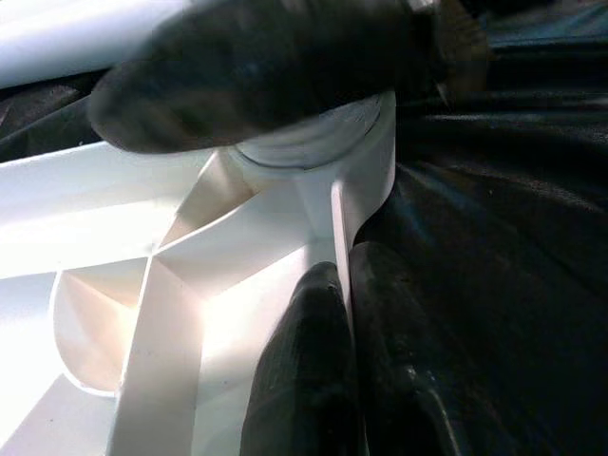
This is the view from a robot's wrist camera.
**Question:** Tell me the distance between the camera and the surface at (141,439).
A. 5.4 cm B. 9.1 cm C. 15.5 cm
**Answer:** B

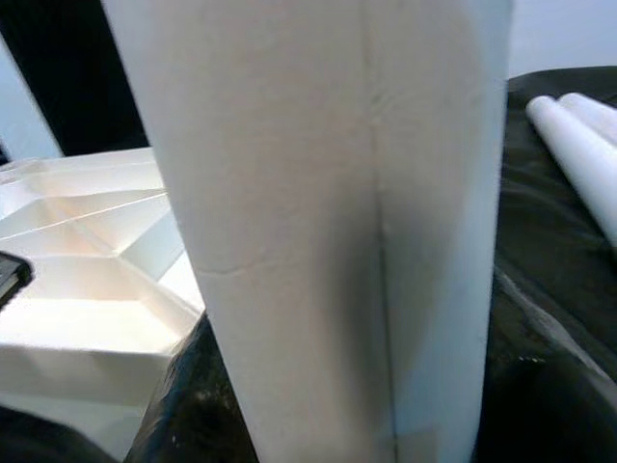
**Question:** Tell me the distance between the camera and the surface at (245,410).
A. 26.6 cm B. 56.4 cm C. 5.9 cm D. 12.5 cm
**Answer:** C

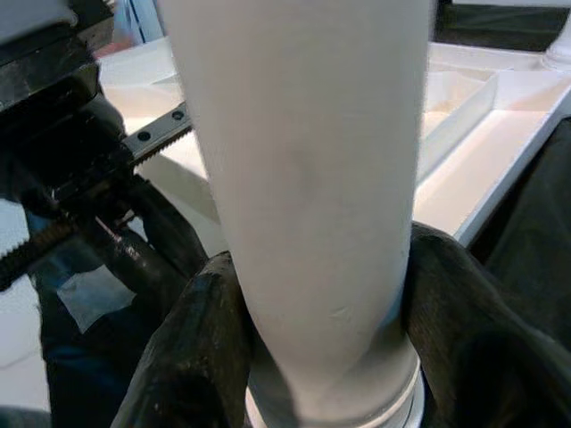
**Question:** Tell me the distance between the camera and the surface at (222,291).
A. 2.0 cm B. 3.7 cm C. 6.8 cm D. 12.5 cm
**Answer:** C

